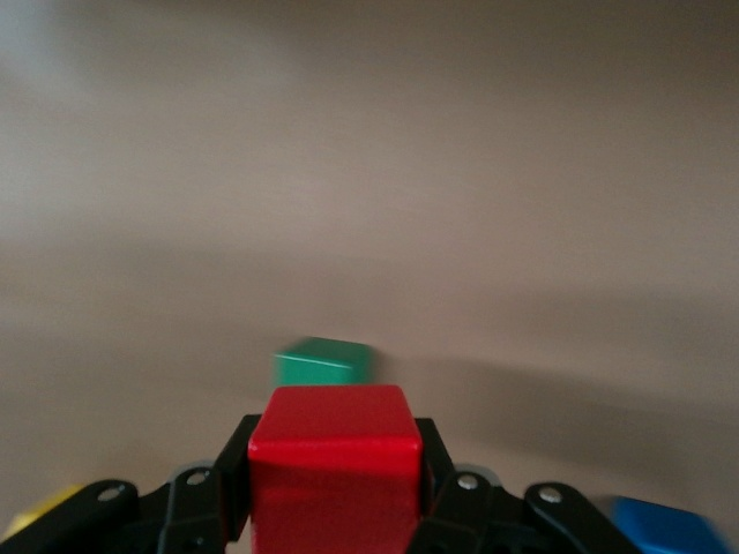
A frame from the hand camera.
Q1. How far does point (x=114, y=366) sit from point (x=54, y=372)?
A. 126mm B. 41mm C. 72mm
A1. C

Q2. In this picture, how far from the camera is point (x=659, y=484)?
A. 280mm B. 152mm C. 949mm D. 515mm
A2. A

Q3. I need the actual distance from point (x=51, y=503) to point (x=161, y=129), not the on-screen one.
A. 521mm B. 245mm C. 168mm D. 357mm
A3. D

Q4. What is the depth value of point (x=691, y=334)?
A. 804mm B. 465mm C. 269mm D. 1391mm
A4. C

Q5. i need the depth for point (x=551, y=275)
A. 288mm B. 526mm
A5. A

